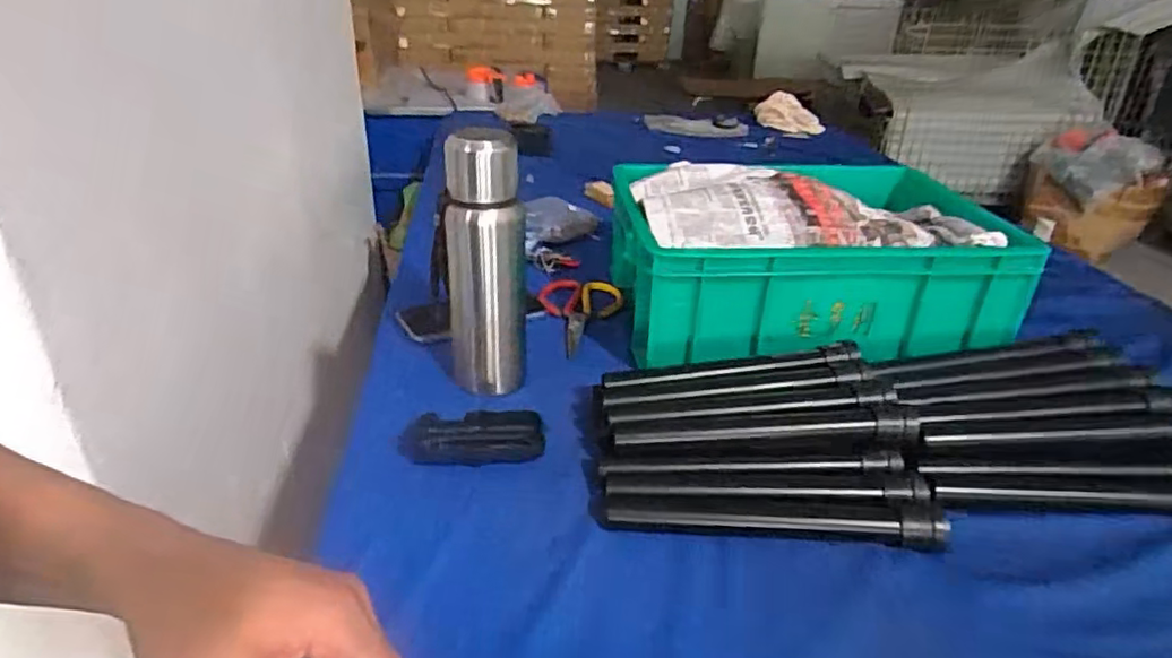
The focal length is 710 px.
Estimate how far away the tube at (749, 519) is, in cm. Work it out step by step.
Edges: (595, 517), (952, 528)
True size: about 26.9 cm
Apparent size = sqrt((952 - 595)^2 + (528 - 517)^2) = 357 px
Distance = focal length * true size / apparent size = 710 * 26.9 / 357 = 53.5 cm
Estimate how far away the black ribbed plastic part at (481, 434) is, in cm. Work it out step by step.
Edges: (401, 441), (545, 438)
True size: about 12.5 cm
Apparent size = sqrt((545 - 401)^2 + (441 - 438)^2) = 144 px
Distance = focal length * true size / apparent size = 710 * 12.5 / 144 = 61.6 cm
